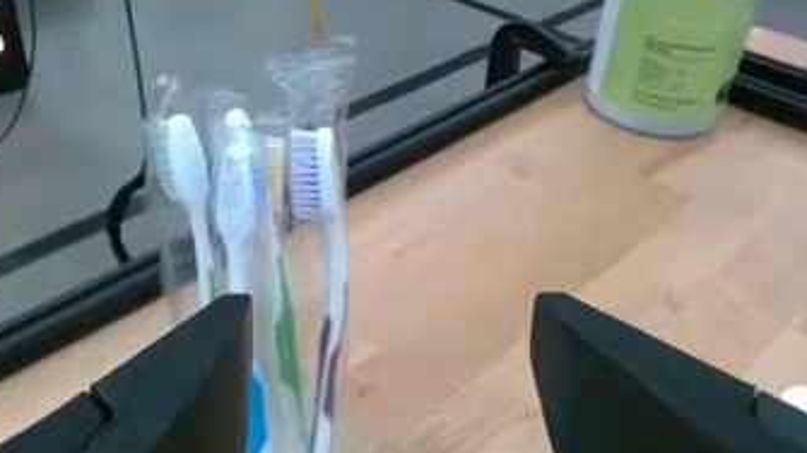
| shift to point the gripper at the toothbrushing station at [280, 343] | 2.3cm left, 8.7cm down |
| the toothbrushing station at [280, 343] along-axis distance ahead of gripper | 13.5cm |
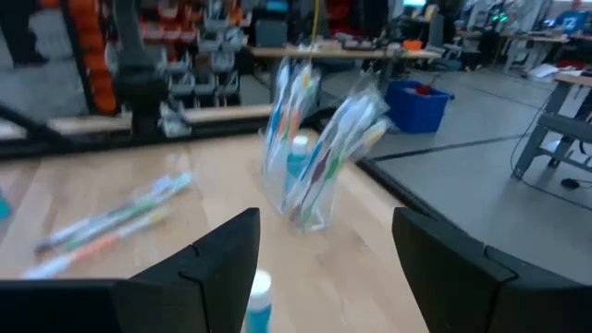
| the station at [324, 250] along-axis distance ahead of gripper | 23.0cm |
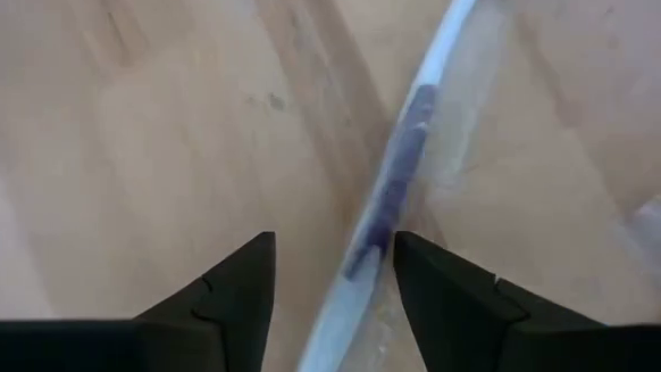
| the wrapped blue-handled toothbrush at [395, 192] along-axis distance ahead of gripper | 1.1cm |
